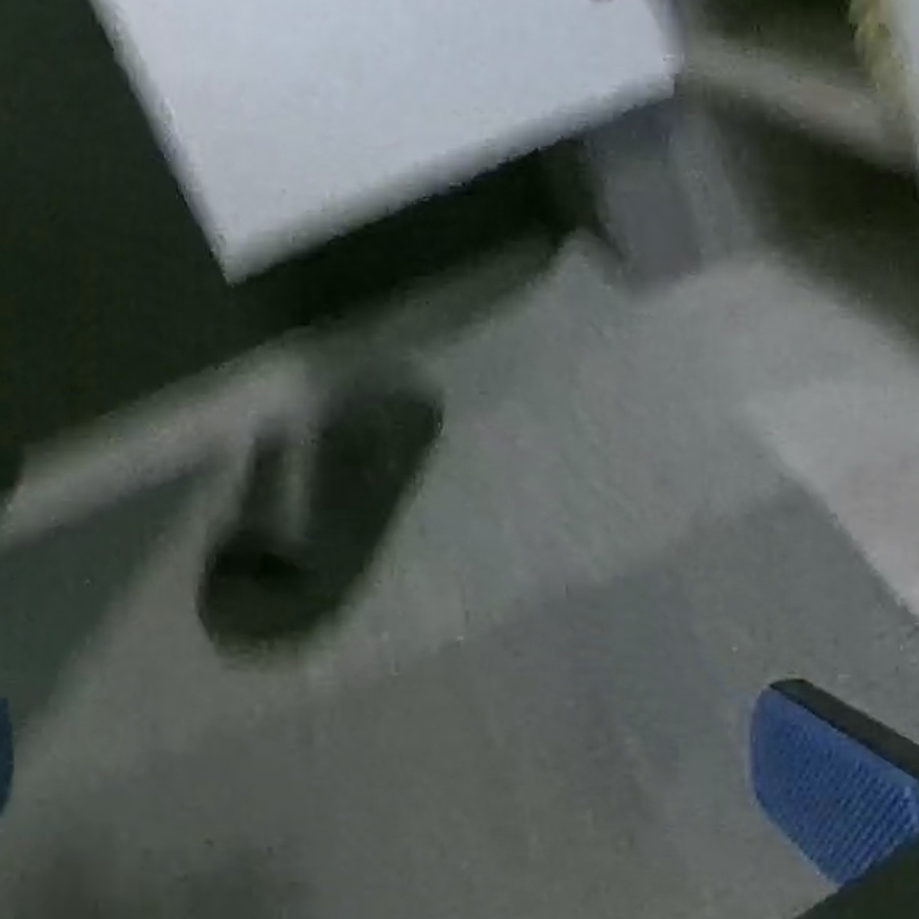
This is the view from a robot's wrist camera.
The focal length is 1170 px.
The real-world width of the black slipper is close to 10.5 centimetres.
